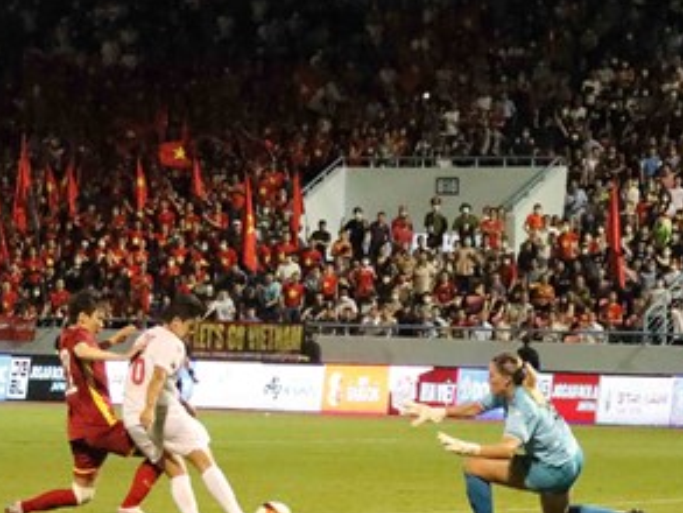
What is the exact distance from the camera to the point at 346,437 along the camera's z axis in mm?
35108

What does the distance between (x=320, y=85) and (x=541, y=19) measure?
520 cm

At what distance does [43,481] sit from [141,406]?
713 centimetres

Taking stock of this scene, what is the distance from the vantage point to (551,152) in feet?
161

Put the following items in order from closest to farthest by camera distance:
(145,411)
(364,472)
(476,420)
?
1. (145,411)
2. (364,472)
3. (476,420)

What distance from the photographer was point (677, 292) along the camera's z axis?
1722 inches

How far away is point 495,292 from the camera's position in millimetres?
45449

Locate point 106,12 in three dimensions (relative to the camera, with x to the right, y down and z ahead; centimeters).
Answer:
(-557, -577, 5838)

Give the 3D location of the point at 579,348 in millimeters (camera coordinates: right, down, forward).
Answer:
(4261, 1649, 43863)

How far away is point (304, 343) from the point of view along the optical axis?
4587cm

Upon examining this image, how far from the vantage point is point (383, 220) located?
4862 centimetres

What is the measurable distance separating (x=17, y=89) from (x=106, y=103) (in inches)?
106

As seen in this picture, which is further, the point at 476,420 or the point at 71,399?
the point at 476,420

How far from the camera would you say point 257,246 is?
49535mm

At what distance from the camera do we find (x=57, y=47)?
58.4 metres

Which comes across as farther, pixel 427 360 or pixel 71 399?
pixel 427 360

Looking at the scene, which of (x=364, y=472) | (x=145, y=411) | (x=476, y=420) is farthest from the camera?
(x=476, y=420)

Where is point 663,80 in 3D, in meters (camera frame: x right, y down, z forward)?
(6.32, -3.46, 48.14)

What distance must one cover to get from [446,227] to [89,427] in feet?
97.1

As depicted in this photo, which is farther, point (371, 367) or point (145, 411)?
point (371, 367)

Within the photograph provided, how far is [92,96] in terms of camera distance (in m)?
56.3

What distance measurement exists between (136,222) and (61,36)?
8978mm

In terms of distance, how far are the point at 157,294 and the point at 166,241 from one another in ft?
5.54
